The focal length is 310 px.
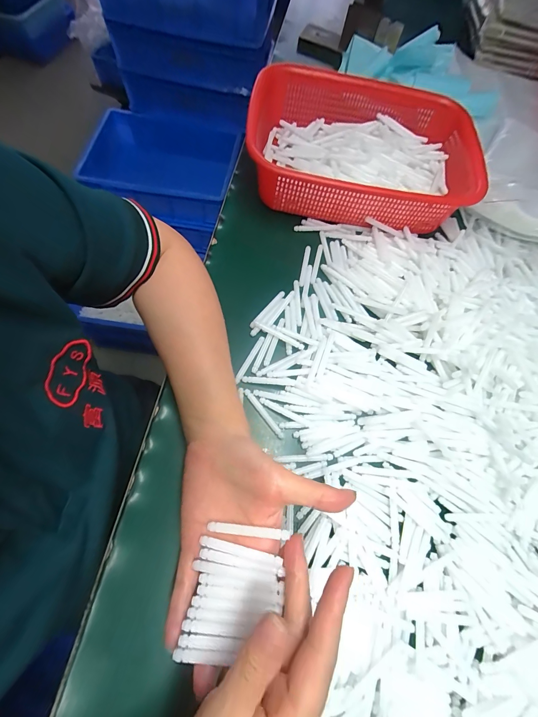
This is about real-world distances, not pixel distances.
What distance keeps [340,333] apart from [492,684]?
30.5 centimetres

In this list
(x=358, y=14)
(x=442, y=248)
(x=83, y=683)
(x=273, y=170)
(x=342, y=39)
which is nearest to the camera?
(x=83, y=683)

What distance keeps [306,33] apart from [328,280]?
0.552m

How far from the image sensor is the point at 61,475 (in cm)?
21.6

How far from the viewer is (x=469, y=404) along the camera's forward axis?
314 mm

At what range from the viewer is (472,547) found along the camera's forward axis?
27.3cm

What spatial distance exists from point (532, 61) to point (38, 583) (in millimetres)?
997

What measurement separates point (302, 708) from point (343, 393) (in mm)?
218

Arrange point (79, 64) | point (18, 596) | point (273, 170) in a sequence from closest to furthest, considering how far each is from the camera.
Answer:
point (18, 596) → point (273, 170) → point (79, 64)

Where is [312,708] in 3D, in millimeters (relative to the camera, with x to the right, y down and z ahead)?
(21, 168, 151)

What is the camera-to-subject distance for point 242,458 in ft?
0.730

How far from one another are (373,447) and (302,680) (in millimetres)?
183

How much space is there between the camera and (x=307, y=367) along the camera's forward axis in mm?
323

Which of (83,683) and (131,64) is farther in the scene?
(131,64)

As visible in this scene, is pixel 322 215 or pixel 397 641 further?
pixel 322 215

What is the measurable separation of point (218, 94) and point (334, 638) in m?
1.147

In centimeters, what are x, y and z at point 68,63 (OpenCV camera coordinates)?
(-91.1, -134.1, 142.1)

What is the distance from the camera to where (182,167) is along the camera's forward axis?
40.31 inches

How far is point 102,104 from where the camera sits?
141.3 centimetres

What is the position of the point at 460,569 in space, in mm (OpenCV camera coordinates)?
(162, 179, 265)

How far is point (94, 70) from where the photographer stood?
131.4 centimetres

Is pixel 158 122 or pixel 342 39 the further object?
pixel 158 122

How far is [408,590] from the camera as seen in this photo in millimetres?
254
